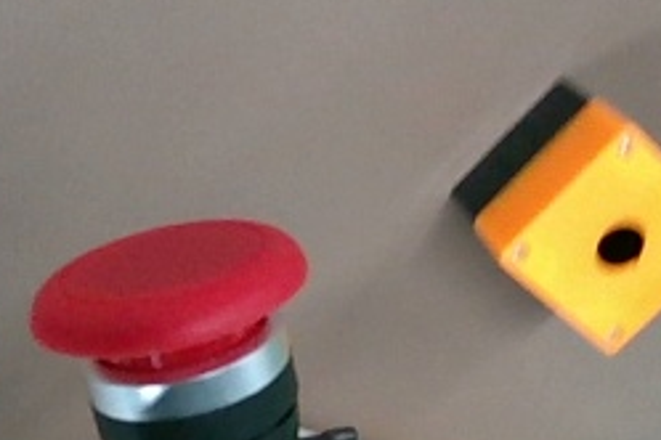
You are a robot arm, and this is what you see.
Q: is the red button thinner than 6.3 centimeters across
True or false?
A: true
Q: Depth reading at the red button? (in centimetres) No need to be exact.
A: Looks like 14 centimeters.
